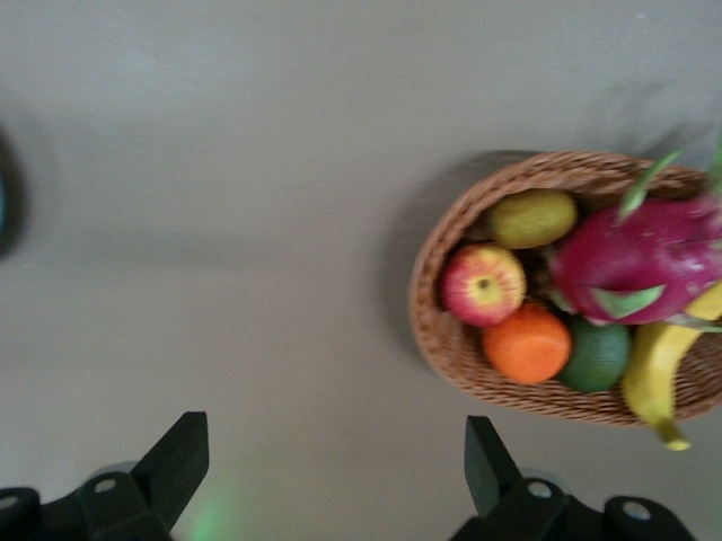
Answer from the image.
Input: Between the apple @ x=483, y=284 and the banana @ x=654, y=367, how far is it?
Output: ~7.2 inches
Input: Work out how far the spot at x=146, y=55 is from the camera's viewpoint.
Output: ~14.5 inches
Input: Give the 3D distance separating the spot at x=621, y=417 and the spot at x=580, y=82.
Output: ~12.4 inches
